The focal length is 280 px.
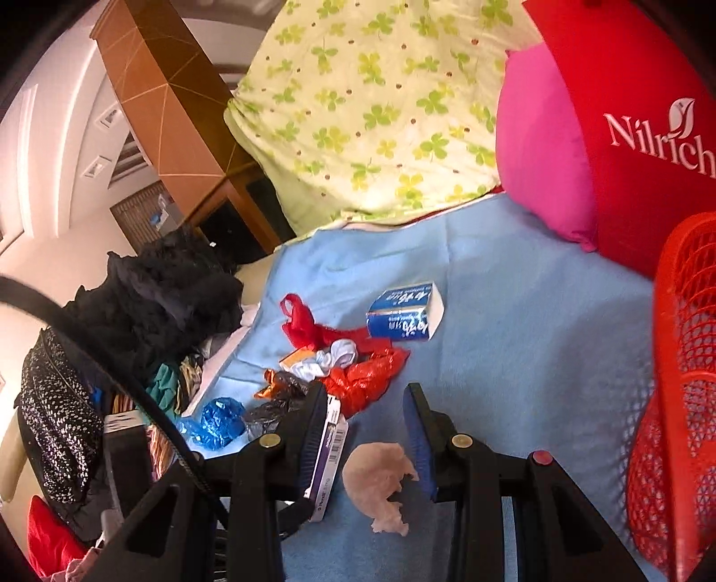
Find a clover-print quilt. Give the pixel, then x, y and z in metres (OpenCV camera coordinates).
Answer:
[366, 112], at (0.013, -0.703, 0.763)

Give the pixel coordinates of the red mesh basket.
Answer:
(679, 381)

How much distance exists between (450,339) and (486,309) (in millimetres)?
60

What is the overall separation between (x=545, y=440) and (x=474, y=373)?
0.336 feet

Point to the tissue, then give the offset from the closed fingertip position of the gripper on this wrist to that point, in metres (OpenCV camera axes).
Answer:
(377, 475), offset (0.010, 0.079, 0.046)

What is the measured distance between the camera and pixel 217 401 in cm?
33.9

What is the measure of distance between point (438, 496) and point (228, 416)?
36.6 centimetres

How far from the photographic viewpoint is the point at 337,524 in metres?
0.193

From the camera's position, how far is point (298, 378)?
0.293 metres

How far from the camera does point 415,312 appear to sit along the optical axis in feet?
1.043

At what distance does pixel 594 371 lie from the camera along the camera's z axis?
0.176 meters

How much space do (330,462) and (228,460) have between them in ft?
0.584

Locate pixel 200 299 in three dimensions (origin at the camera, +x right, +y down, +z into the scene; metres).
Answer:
(-0.438, -0.044, 0.648)

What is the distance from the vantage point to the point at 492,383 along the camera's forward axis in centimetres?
23.1

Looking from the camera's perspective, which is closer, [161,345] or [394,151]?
[161,345]

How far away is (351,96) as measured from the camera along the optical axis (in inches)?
29.14

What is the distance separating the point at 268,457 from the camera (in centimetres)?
7.0

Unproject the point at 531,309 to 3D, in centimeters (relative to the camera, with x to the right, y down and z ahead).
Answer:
(19.0, -0.7, 26.8)

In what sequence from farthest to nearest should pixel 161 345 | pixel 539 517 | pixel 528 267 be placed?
pixel 161 345 > pixel 528 267 > pixel 539 517

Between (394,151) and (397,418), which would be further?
(394,151)
